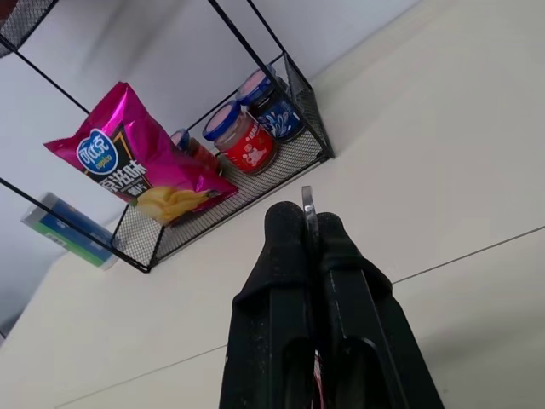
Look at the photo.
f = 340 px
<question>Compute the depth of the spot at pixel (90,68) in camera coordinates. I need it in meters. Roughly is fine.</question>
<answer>Close to 0.54 meters.</answer>
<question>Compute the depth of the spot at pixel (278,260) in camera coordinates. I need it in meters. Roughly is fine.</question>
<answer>Close to 0.07 meters.</answer>
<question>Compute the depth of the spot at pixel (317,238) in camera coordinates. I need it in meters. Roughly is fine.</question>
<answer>Close to 0.08 meters.</answer>
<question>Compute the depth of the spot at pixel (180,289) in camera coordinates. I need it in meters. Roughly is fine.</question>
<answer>Close to 0.39 meters.</answer>
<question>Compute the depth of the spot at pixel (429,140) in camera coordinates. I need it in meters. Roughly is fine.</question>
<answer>Close to 0.29 meters.</answer>
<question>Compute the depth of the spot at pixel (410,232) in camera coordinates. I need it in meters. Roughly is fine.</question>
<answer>Close to 0.24 meters.</answer>
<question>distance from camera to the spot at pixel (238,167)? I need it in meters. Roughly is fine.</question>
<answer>That's 0.43 meters.</answer>
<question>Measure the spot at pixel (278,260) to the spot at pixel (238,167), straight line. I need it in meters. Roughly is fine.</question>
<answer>Around 0.37 meters, point to point.</answer>
